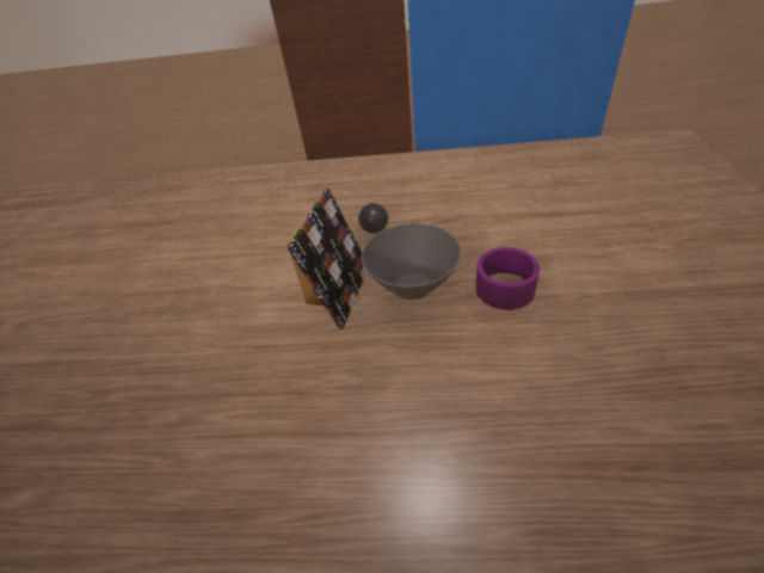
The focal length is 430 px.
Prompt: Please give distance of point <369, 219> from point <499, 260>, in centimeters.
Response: ~24.4 centimetres

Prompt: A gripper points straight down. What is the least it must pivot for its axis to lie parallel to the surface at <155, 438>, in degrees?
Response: ~90 degrees

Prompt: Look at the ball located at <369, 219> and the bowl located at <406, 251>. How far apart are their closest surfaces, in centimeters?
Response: ~8.1 centimetres

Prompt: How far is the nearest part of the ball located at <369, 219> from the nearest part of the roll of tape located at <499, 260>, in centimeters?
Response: ~20.5 centimetres

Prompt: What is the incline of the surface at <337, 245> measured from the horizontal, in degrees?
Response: ~73 degrees

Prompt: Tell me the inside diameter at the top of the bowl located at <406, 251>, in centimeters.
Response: ~14.6 centimetres

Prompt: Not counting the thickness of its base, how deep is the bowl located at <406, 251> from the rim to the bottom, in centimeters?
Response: ~6.9 centimetres

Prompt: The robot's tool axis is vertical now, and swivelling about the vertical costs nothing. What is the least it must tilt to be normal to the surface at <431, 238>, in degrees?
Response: ~62 degrees

